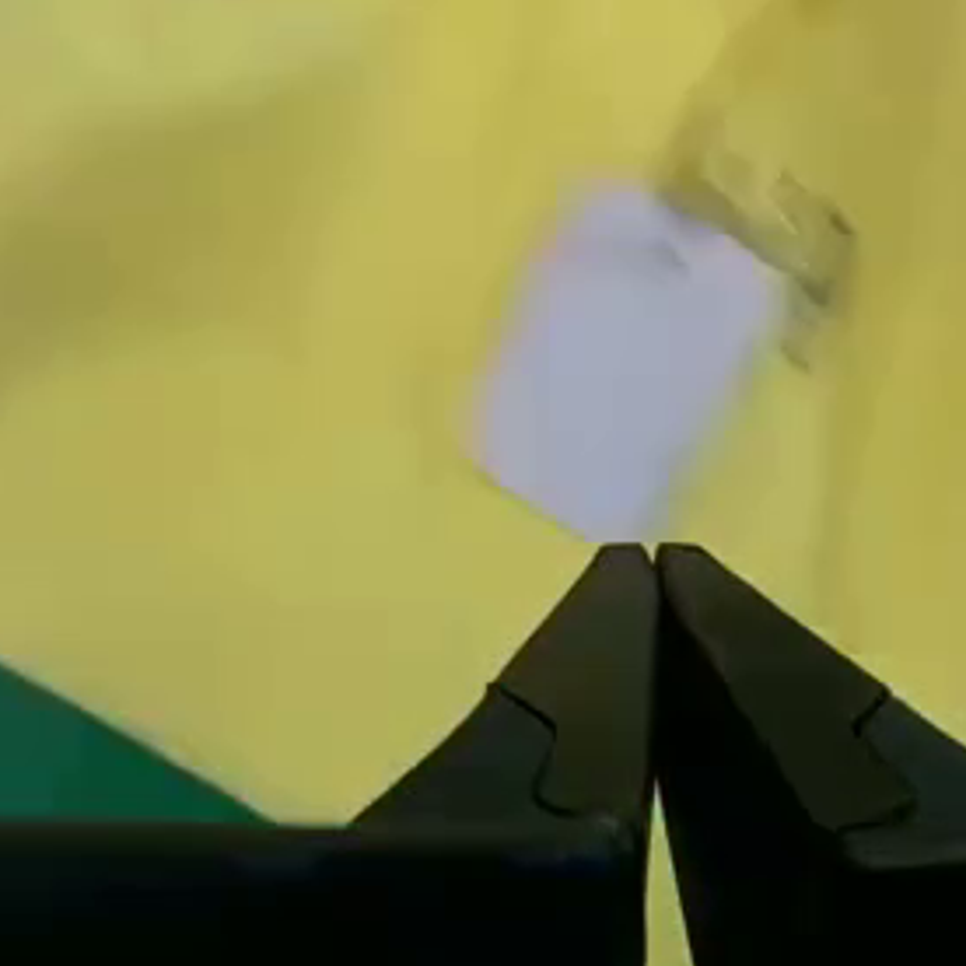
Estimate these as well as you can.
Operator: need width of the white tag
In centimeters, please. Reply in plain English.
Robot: About 3.3 cm across.
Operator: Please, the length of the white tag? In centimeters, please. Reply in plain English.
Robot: Roughly 5.0 cm at its longest.
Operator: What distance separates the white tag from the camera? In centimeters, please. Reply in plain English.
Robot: It's about 16.7 cm away.
